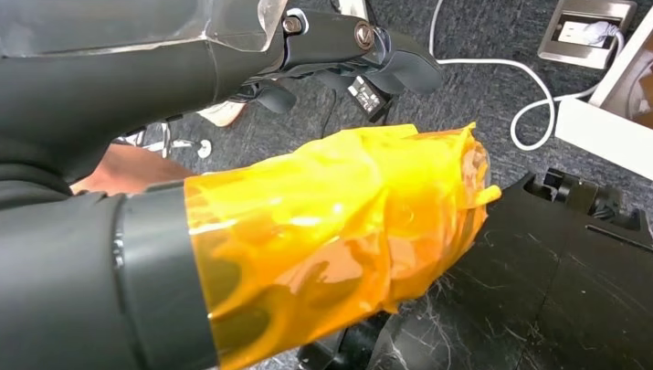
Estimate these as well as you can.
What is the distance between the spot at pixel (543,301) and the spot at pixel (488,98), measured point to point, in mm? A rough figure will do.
622 millimetres.
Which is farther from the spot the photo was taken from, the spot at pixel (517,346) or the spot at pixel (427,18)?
The spot at pixel (427,18).
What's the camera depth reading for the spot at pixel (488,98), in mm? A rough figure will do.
707 millimetres.
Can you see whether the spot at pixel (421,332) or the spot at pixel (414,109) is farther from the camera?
The spot at pixel (414,109).
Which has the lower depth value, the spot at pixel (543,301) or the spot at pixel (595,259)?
The spot at pixel (543,301).
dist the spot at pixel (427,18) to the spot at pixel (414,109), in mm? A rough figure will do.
195 millimetres.
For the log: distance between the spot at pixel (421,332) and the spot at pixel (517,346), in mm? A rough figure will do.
34 millimetres.
